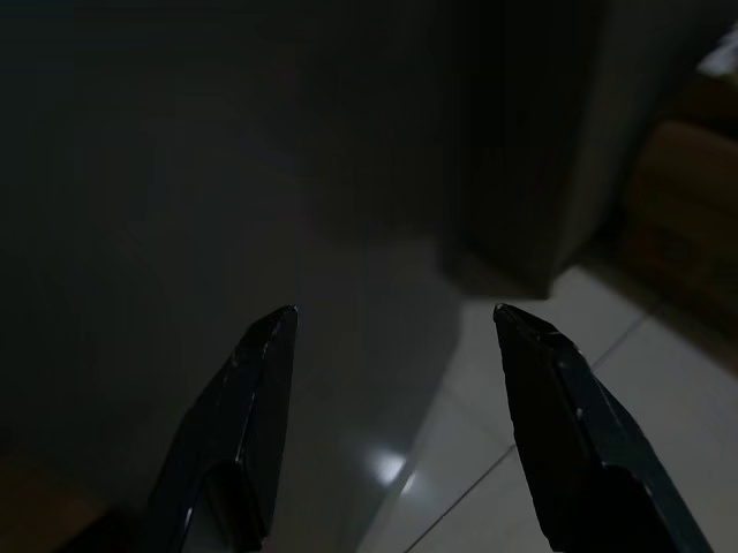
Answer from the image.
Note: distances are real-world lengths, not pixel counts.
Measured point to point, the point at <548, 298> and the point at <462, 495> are 45.5 centimeters apart.
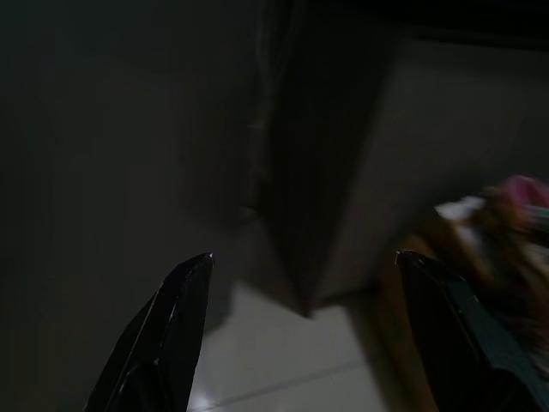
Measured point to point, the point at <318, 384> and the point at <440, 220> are 50.1 centimeters apart.
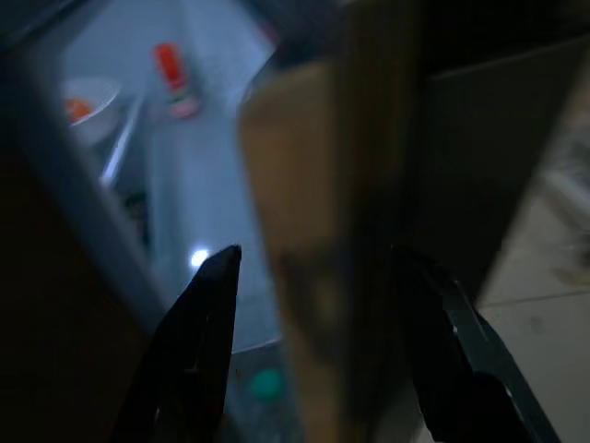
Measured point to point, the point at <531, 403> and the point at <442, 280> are 2.9 centimeters apart.
